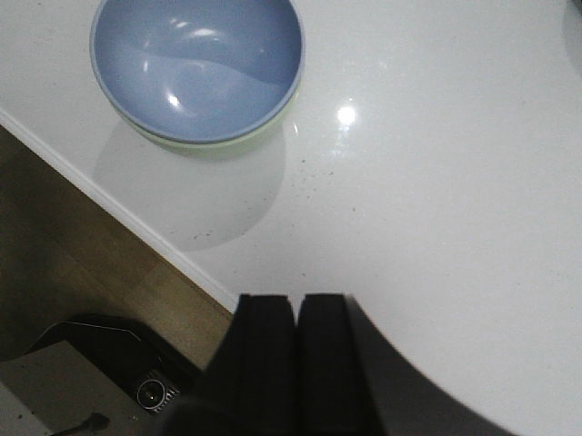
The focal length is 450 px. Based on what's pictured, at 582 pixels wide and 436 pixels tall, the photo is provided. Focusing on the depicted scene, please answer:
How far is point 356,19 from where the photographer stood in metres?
0.390

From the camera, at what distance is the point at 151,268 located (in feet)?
3.501

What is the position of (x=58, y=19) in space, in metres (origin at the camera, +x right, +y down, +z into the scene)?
(-0.192, -0.158, 0.379)

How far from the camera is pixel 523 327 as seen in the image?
302 millimetres

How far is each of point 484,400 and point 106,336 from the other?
826 millimetres

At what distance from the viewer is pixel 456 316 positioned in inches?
11.92

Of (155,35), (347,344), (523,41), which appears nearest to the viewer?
(347,344)

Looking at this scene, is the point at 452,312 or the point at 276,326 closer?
the point at 276,326

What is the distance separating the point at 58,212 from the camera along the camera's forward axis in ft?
3.639

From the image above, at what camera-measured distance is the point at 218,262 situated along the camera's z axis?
1.017 feet

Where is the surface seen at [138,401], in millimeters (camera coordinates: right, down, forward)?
(-278, 362, 840)

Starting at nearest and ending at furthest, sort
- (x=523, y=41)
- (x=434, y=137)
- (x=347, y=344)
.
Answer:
(x=347, y=344) < (x=434, y=137) < (x=523, y=41)

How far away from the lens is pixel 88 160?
33.4 centimetres

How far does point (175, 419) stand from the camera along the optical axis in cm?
6.5

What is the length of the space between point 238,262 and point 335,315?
21.6cm

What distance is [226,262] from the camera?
0.310 meters

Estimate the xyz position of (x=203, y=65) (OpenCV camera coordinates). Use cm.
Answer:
(-6.5, -10.8, 34.2)

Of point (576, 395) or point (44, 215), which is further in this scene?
point (44, 215)

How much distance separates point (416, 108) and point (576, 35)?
16.8 cm

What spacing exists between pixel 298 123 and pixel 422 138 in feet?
0.319

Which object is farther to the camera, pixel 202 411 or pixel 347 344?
pixel 347 344

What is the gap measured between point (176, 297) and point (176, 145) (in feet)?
2.713

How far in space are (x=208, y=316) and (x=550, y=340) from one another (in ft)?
2.724
